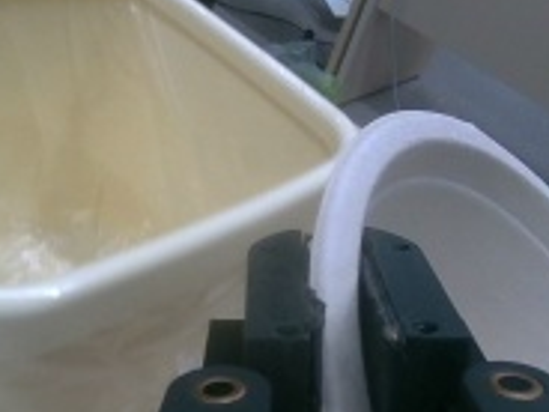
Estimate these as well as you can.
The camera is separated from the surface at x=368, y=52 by 185.2 centimeters.
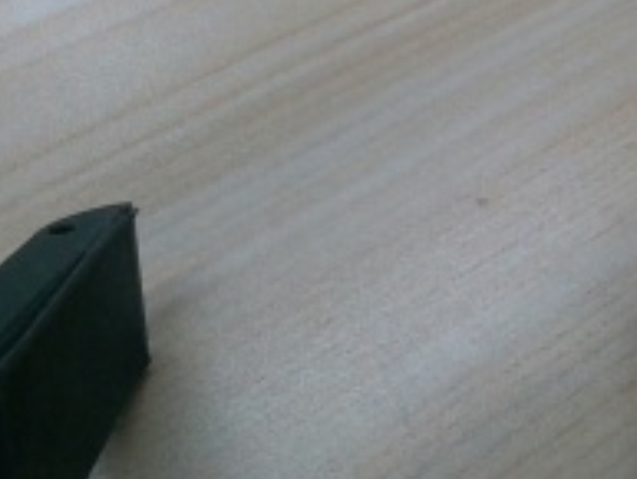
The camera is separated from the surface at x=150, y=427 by 10.2 centimeters.
